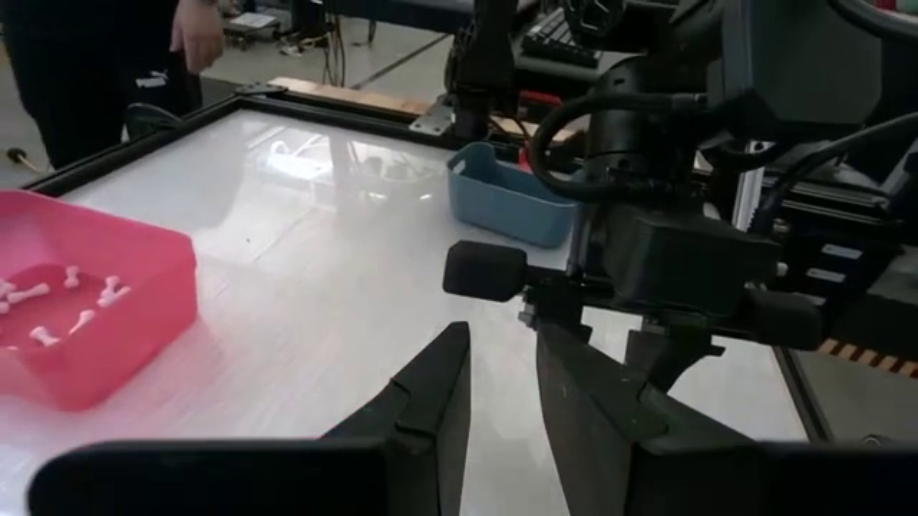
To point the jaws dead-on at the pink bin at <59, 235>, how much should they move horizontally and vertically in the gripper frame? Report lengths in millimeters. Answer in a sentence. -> The sideways and vertical offset from the gripper's axis to the pink bin at <59, 235> is 343 millimeters to the left and 53 millimeters down.
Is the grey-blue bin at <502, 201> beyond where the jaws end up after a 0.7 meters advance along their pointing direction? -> no
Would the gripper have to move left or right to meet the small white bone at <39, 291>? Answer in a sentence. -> Compared with the jaws, the small white bone at <39, 291> is off to the left.
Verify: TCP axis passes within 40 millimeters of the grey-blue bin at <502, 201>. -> no
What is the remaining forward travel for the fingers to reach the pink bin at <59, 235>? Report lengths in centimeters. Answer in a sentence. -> The approach depth from the fingertips to the pink bin at <59, 235> is about 26.4 centimeters.
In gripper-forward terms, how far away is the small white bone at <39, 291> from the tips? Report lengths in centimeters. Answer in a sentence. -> Measured along the approach axis, the fingertips are short of the small white bone at <39, 291> by 23.5 centimeters.
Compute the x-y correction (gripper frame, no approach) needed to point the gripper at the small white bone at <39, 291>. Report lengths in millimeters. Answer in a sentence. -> The alignment correction needed for the small white bone at <39, 291> in the gripper's own frame is 345 millimeters to the left and 90 millimeters down.
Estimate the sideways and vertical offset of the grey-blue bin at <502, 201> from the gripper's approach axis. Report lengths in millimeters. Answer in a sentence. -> To line the gripper up with the grey-blue bin at <502, 201> in its own frame, it should move 29 millimeters to the right and 49 millimeters down.
